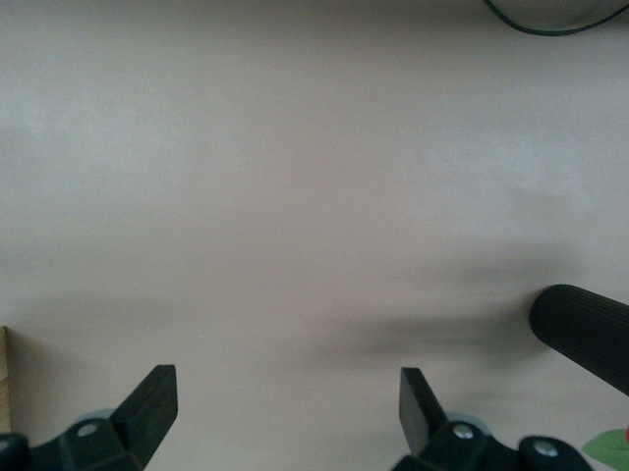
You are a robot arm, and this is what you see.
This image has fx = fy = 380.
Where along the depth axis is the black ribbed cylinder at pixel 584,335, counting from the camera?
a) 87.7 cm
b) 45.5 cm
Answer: b
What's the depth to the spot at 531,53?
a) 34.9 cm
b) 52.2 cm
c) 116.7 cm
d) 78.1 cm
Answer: b
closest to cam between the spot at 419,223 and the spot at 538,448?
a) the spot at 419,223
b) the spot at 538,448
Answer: b
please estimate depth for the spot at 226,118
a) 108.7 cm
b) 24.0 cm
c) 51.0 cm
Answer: c
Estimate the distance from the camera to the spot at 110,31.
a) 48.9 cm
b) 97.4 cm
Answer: a
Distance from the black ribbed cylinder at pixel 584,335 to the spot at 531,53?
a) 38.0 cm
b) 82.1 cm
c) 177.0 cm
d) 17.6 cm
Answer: a
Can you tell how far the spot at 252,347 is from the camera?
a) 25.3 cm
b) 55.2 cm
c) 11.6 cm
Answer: b
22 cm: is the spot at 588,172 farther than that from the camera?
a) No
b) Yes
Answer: b
